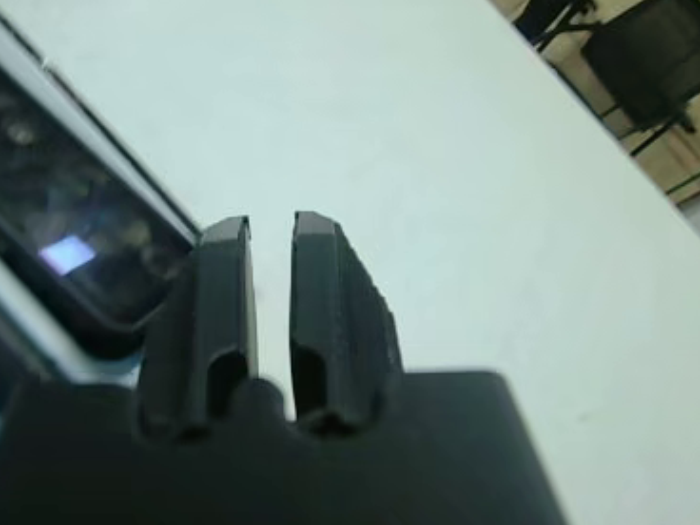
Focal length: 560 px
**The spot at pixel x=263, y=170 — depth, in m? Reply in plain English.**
In camera coordinates, the spot at pixel x=263, y=170 has a depth of 0.184 m.

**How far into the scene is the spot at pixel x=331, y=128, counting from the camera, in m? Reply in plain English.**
The depth of the spot at pixel x=331, y=128 is 0.229 m.

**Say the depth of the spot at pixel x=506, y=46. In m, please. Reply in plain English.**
From where the picture was taken, the spot at pixel x=506, y=46 is about 0.505 m away.

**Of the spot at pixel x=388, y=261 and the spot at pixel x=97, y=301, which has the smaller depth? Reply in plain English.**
The spot at pixel x=388, y=261 and the spot at pixel x=97, y=301 differ in depth, and the closer of them is the spot at pixel x=97, y=301.

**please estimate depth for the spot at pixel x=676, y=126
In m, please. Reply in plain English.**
The distance from the camera to the spot at pixel x=676, y=126 is 2.506 m.

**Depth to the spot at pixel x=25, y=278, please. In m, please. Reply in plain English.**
The camera is separated from the spot at pixel x=25, y=278 by 0.086 m.

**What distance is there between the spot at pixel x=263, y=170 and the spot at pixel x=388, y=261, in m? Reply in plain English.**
The distance from the spot at pixel x=263, y=170 to the spot at pixel x=388, y=261 is 0.056 m.

